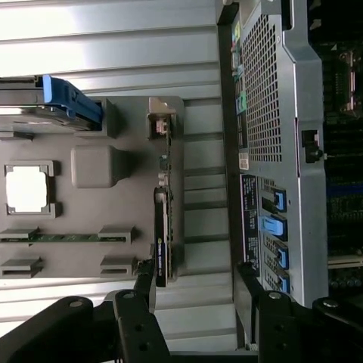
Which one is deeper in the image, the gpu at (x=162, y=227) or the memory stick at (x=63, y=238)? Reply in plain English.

Between the memory stick at (x=63, y=238) and the gpu at (x=162, y=227), the one lying at greater depth is the memory stick.

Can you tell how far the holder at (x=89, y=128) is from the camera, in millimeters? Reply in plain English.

The z-distance from the camera to the holder at (x=89, y=128) is 286 mm.

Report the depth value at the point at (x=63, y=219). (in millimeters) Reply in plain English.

From where the picture was taken, the point at (x=63, y=219) is about 340 mm away.

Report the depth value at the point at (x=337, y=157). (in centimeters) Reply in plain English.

Measured from the camera, the point at (x=337, y=157) is 32.9 cm away.

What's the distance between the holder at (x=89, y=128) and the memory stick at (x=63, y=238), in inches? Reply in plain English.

From the holder at (x=89, y=128) to the memory stick at (x=63, y=238) it is 5.1 in.

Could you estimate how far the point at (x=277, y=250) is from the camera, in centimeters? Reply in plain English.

Measured from the camera, the point at (x=277, y=250) is 21.7 cm away.

